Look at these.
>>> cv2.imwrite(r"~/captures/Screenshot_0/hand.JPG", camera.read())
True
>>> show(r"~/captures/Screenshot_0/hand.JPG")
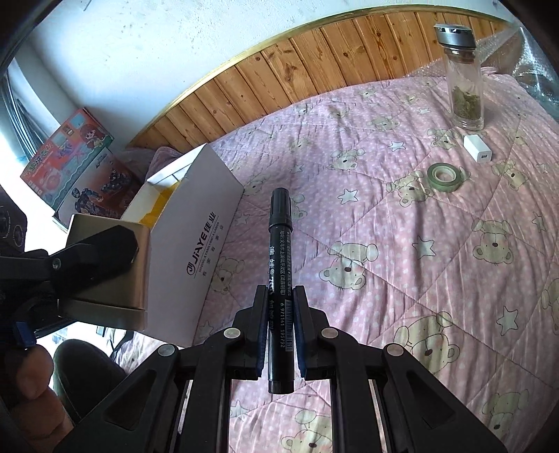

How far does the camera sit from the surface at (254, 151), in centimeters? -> 49.2 centimeters.
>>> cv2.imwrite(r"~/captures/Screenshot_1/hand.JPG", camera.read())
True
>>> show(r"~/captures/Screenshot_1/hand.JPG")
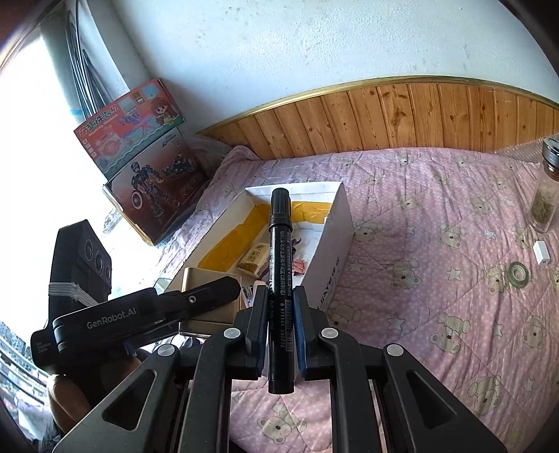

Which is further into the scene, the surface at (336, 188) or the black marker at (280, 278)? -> The surface at (336, 188).
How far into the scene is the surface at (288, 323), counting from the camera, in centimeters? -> 10.8 centimeters.
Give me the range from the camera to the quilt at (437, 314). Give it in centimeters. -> 23.4 centimeters.
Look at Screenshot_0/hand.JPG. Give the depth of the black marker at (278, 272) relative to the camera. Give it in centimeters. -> 12.2 centimeters.
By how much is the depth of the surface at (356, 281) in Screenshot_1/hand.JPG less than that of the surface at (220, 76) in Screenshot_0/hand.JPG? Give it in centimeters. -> 18.6 centimeters.
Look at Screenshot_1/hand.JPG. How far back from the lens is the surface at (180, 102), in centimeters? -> 80.0 centimeters.
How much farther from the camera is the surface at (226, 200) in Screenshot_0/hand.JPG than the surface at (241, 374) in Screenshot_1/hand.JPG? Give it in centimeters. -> 29.1 centimeters.
